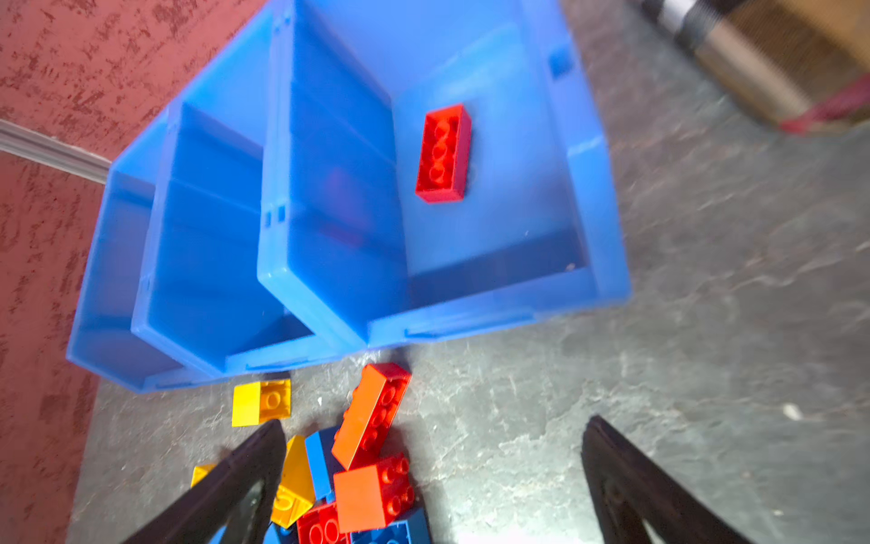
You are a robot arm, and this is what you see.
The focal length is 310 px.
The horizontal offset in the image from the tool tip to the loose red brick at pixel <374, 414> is 37 mm left.
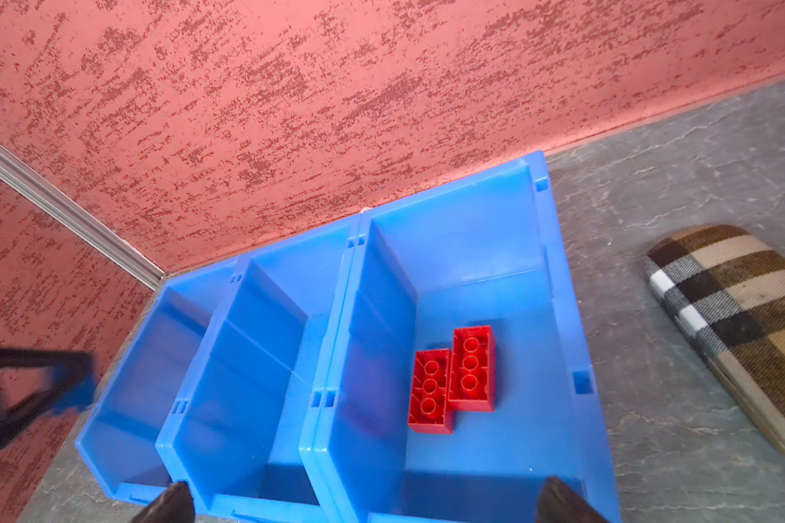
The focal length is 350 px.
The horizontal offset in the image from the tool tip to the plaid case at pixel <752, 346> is 228 mm right.
